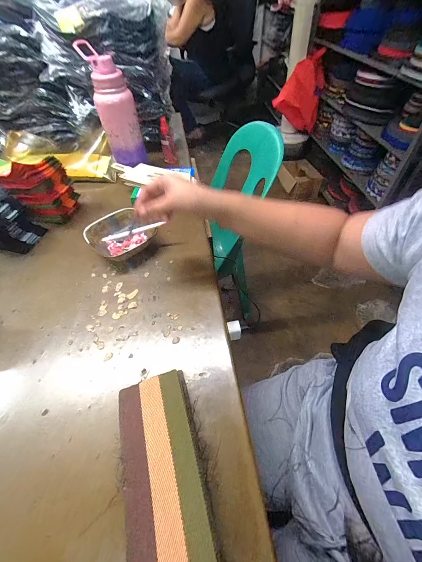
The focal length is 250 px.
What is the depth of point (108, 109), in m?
0.58
